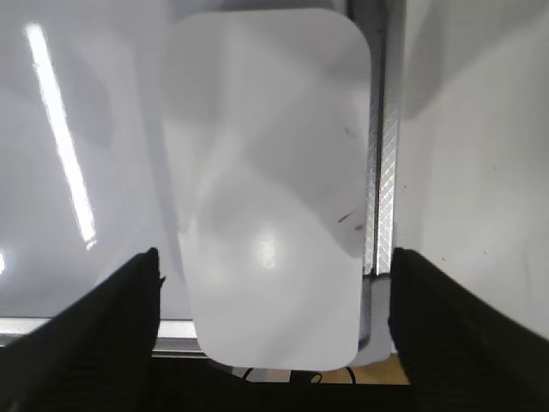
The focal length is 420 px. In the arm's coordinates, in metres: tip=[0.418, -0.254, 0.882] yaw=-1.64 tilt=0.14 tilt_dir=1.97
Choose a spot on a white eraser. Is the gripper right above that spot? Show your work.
White eraser: at (269, 189)
Going straight down, the gripper lands at: (277, 245)
Error right in the picture ≈ -0.002 m
Error up in the picture ≈ 0.019 m
Picture right, in the arm's axes = (cos(yaw), sin(yaw)) = (cos(-1.64), sin(-1.64)) = (-0.069, -0.998)
Picture up, in the arm's axes = (-sin(yaw), cos(yaw)) = (0.998, -0.069)
Move = error right * picture right + error up * picture up = -0.002 * (-0.069, -0.998) + 0.019 * (0.998, -0.069) = (0.019, 0.001) m
New position = tip + move = (0.418, -0.254) + (0.019, 0.001) = (0.437, -0.253) m
Distance to move = sqrt(0.019^2 + 0.001^2) = 0.019 m
Lined up (within 0.02 m)? 0.019 < 0.02, so yes
